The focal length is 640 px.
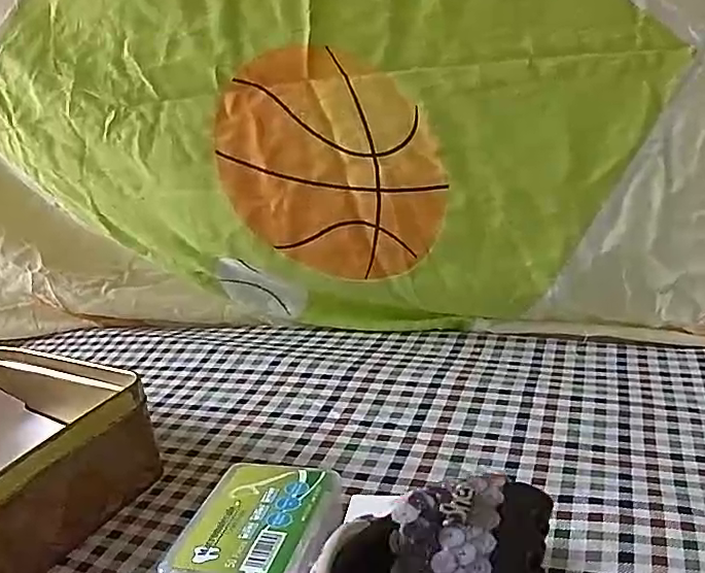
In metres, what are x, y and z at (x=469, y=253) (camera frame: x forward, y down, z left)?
(0.405, -0.023, -0.075)

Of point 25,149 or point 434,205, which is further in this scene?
point 25,149

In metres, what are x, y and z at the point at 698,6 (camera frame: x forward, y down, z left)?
(0.326, -0.187, -0.203)

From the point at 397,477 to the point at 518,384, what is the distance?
0.376ft

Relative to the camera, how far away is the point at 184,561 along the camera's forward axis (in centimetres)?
20.3

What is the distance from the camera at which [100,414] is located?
0.27m

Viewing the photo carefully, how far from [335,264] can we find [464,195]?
9.8 cm

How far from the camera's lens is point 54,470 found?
9.65 inches

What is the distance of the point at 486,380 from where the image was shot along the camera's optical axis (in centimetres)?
37.6

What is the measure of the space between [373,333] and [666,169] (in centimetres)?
23.7

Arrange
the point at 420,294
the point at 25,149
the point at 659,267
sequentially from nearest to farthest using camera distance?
the point at 659,267, the point at 420,294, the point at 25,149

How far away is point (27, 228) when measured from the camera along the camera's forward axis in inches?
19.72

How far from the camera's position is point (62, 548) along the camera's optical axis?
0.24m

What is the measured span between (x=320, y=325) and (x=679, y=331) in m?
0.26

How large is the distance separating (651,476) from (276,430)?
0.20m

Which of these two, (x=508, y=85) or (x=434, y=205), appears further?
(x=434, y=205)

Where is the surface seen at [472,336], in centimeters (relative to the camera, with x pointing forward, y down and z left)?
(44.5, 3.5, -8.6)

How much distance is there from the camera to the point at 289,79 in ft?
1.31

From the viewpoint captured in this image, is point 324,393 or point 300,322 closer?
point 324,393

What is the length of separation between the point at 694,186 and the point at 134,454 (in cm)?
36.0

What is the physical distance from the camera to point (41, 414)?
0.37 m

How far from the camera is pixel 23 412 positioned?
374 mm

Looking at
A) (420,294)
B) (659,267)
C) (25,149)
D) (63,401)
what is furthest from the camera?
(25,149)
